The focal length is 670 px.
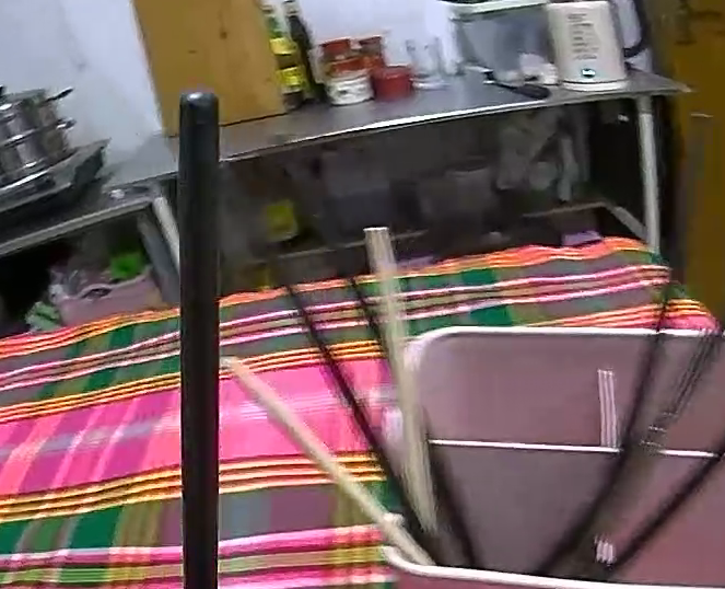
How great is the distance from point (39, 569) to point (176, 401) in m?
0.180

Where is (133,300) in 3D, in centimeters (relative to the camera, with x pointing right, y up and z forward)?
(-46.6, -0.5, 133.8)

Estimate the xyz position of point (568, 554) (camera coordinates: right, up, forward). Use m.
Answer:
(0.076, -0.085, 0.218)

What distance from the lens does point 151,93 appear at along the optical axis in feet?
5.295

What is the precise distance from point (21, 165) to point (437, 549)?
1408 mm

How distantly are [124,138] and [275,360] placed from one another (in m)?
1.317

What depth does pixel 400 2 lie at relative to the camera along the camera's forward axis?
1569mm

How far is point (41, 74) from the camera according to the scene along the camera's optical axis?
5.116 ft

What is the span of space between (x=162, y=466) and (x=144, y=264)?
0.992 meters

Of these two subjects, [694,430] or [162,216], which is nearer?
[694,430]

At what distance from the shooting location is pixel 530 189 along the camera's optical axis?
162.1 cm

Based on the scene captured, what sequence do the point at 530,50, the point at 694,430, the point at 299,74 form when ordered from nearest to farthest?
1. the point at 694,430
2. the point at 530,50
3. the point at 299,74

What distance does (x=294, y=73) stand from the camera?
157.2 centimetres

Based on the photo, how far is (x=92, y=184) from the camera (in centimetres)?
141.7

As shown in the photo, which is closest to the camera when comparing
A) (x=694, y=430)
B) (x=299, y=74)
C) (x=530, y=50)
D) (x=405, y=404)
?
(x=405, y=404)

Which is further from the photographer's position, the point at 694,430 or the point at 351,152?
the point at 351,152

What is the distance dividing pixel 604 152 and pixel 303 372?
1.358 meters

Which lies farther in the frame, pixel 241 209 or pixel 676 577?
pixel 241 209

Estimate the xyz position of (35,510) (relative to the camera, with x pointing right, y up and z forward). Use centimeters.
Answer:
(-22.7, -14.7, 41.4)

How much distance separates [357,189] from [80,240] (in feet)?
2.151

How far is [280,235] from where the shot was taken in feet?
5.414

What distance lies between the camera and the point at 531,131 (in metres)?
1.573

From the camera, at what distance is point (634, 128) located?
1.417 m
